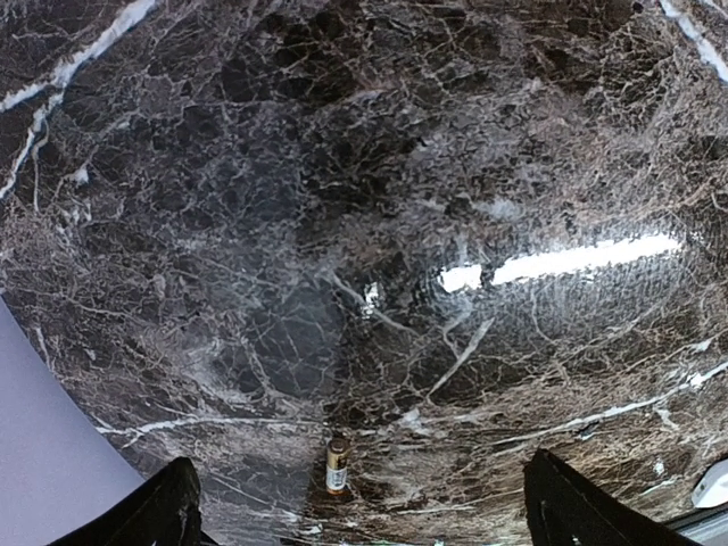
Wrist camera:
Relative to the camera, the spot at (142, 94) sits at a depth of 10 centimeters.
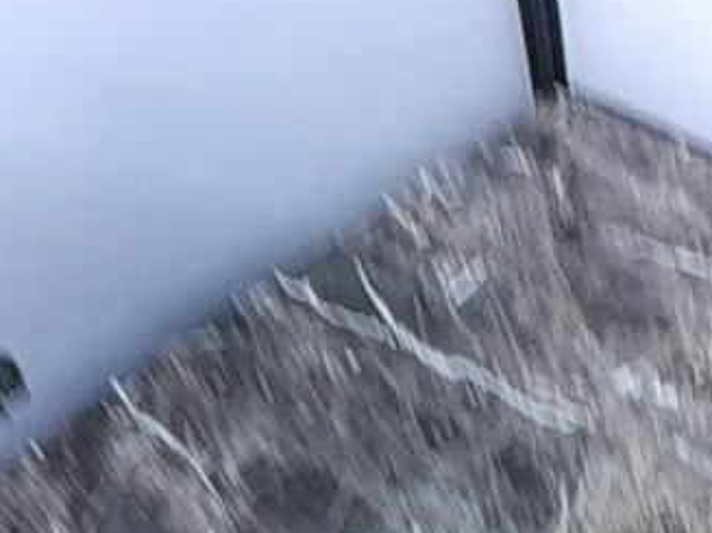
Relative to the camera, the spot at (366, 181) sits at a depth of 71 centimeters.
